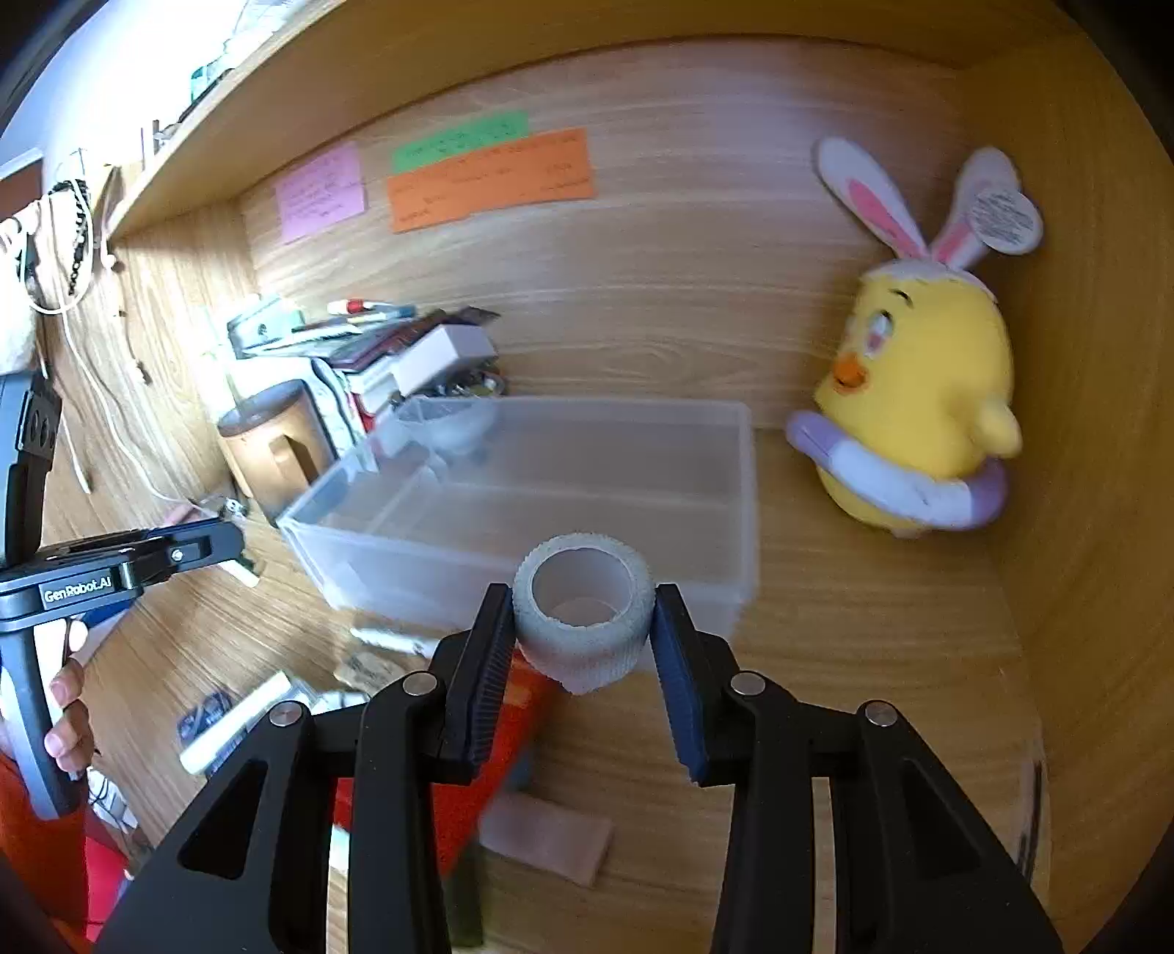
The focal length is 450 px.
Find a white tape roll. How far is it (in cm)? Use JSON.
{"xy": [585, 594], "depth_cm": 13.2}
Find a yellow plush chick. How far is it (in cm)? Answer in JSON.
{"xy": [919, 379], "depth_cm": 18.8}
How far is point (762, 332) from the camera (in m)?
0.341
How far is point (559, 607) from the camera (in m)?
0.131
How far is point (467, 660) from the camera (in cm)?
8.4
